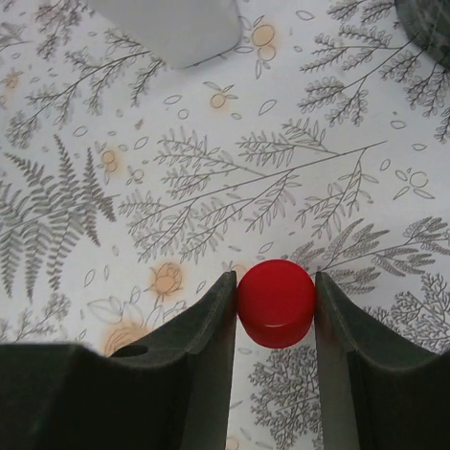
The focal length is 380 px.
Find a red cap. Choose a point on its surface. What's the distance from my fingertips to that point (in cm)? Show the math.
Where the fingertips would meet: pixel (277, 282), depth ≈ 14.9 cm
Red cap: pixel (275, 289), depth ≈ 14.7 cm
Forward = object depth - fingertip depth = 14.7 - 14.9 = -0.2 cm
Right of the fingertips ≈ -0.1 cm
Down from the fingertips ≈ 0.3 cm
Total distance = √(forward² + right² + down²) = √((-0.2)² + (-0.1)² + 0.3²) = 0.4 cm
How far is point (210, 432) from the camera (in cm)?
8.8
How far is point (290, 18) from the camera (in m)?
0.20
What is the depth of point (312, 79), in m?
0.20
